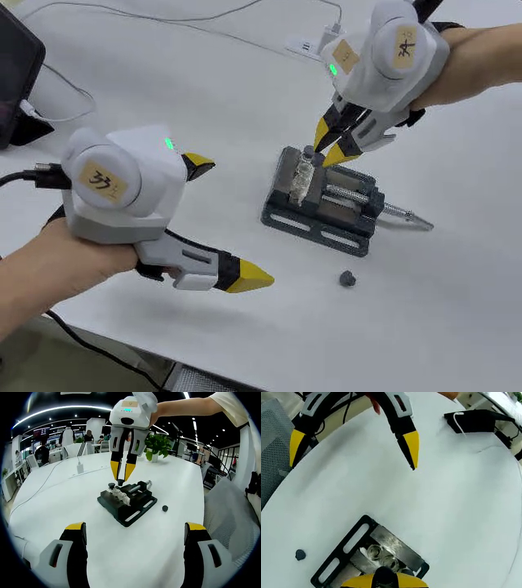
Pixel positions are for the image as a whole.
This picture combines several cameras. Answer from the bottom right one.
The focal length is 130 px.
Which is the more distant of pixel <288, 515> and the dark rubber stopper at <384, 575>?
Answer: Pixel <288, 515>
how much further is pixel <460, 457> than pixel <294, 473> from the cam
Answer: 6.0 centimetres
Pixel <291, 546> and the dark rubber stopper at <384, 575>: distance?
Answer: 17.9 centimetres
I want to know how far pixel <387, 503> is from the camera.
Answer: 21.8 centimetres
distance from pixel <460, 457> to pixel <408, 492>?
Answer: 16.5 centimetres
